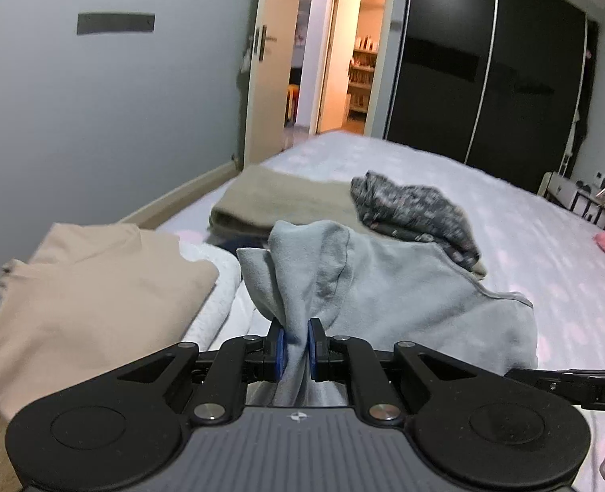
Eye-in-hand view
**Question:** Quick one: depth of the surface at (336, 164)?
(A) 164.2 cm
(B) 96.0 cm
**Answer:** (B)

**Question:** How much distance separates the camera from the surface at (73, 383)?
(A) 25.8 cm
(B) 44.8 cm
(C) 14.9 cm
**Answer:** (C)

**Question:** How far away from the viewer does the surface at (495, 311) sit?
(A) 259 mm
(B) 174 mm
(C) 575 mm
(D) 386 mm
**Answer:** (B)

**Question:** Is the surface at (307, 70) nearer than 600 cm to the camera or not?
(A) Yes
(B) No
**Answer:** (A)

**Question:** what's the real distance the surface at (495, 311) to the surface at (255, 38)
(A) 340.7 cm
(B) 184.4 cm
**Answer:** (B)

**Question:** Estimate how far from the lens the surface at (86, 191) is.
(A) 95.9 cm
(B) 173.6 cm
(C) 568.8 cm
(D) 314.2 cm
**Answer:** (A)

